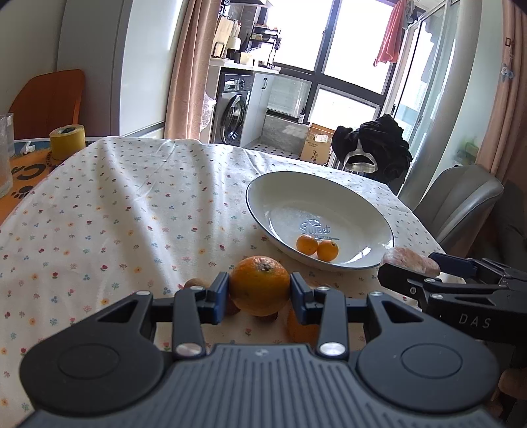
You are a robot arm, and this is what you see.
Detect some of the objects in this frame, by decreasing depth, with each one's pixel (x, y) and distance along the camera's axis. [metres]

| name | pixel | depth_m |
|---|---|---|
| cardboard box | [316, 149] | 2.446 |
| washing machine | [233, 93] | 1.697 |
| black jacket | [381, 138] | 1.108 |
| gray chair | [455, 208] | 0.899 |
| white plate | [288, 205] | 0.360 |
| yellow tape roll | [65, 141] | 0.342 |

